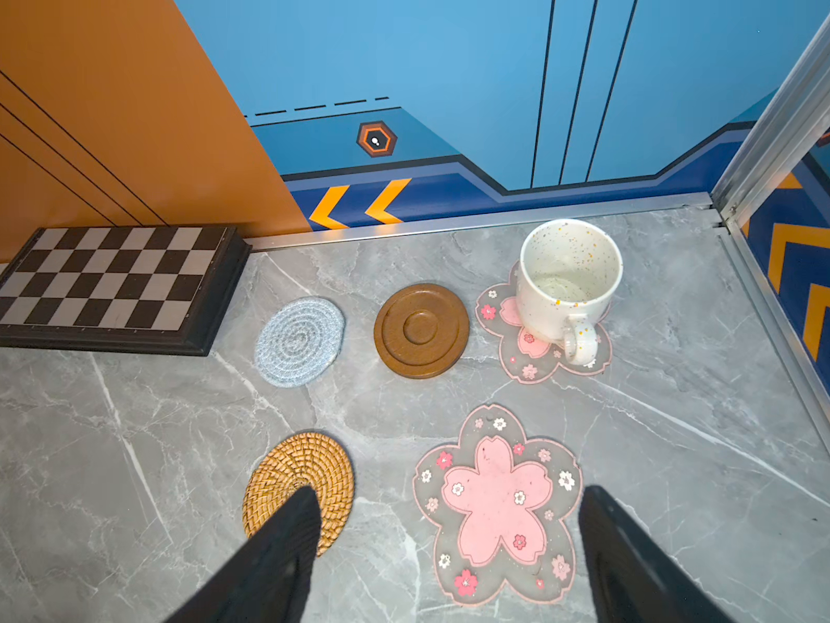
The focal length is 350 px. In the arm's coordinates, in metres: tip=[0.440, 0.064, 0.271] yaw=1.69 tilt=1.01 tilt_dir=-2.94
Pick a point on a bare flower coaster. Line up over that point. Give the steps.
Bare flower coaster: at (495, 503)
Spot straight below the gripper: (483, 524)
Error right in the image ~ 0.012 m
Error up in the image ~ 0.015 m
Image right, in the arm's axes = (cos(yaw), sin(yaw)) = (cos(1.69), sin(1.69)) = (-0.119, 0.993)
Image up, in the arm's axes = (-sin(yaw), cos(yaw)) = (-0.993, -0.119)
Move = error right * image right + error up * image up = 0.012 * (-0.119, 0.993) + 0.015 * (-0.993, -0.119) = (-0.016, 0.010) m
New position = tip + move = (0.440, 0.064) + (-0.016, 0.010) = (0.424, 0.074) m
Length of the move = sqrt((-0.016)**2 + 0.010**2) = 0.019 m
Already lined up (within 0.02 m)? 0.019 < 0.02, so yes
